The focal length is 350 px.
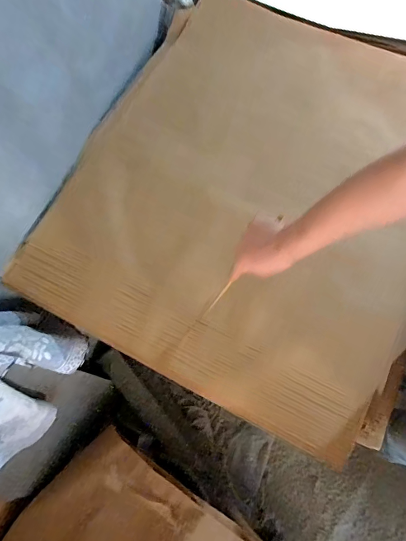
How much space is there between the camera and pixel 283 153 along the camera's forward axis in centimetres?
79.0

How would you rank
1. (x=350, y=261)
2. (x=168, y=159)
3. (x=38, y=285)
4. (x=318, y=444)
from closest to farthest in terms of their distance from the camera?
(x=318, y=444)
(x=350, y=261)
(x=38, y=285)
(x=168, y=159)

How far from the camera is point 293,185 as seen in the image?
2.504ft

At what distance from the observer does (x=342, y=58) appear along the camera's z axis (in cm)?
77.3

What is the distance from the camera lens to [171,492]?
35.94 inches

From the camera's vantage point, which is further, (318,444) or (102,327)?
(102,327)

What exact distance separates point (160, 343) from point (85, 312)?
15.1cm

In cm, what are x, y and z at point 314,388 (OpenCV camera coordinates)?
(20.0, 21.1, 59.1)

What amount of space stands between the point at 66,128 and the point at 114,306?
39.5 cm

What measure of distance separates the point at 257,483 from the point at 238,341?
29.46 inches

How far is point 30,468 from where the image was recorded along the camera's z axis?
0.98 m

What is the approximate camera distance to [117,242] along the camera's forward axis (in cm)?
74.7

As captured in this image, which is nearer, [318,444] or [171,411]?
[318,444]

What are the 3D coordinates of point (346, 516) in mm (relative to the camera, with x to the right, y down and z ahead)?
(469, 804, 1041)

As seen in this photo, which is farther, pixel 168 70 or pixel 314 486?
pixel 314 486

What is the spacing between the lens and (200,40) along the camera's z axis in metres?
0.86

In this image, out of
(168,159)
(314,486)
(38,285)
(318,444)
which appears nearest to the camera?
(318,444)

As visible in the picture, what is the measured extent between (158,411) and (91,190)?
70.9 centimetres

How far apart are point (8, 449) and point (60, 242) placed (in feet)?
1.47

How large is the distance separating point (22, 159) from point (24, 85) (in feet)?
0.43

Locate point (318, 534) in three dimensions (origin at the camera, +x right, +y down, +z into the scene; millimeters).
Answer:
(374, 854, 1038)

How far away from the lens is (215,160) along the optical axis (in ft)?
2.62

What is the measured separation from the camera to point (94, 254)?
2.422 ft
